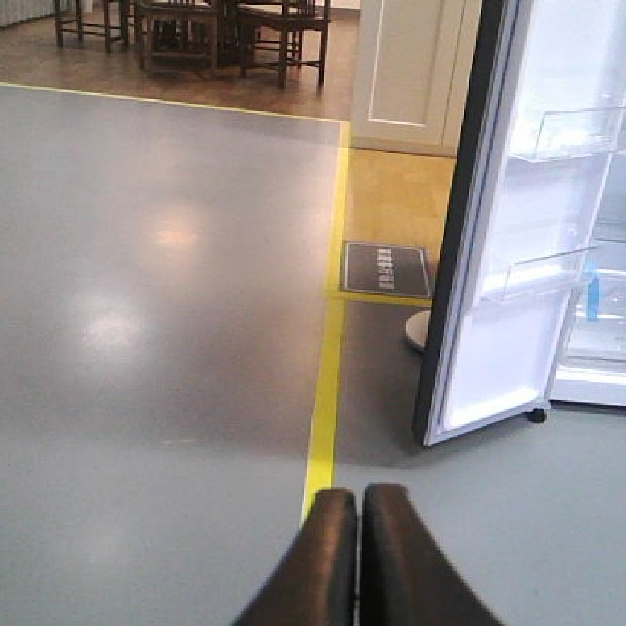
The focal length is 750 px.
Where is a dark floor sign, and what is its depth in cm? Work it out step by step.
Pixel: (376, 267)
Edge pixels: (342, 265), (426, 273)
Size in pixels = √((426 − 342)² + (273 − 265)²) = 84 px
Real size ≈ 28.5 cm
Depth = focal length × real size / size in pixels = 750 × 28.5 / 84 = 254.5 cm
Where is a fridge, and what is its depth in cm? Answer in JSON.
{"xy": [565, 301], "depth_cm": 162.0}
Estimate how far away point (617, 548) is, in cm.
144.6
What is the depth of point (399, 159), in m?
3.875
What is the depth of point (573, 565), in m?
1.392
